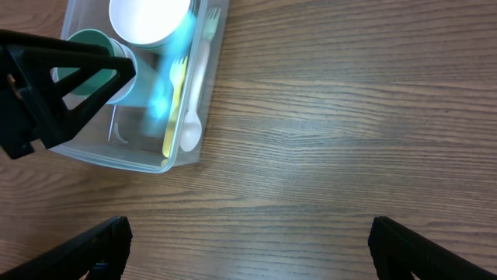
side-to-side offset of the white spoon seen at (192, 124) from fingertips
(A) 6.4 centimeters right
(B) 6.4 centimeters left

B

Current distance from fingertips to the container seen at (112, 144)?
(A) 8.8 centimeters
(B) 18.0 centimeters
(C) 36.9 centimeters

C

gripper pushed 50 centimeters where it points... still short of the white spoon?
(A) No
(B) Yes

A

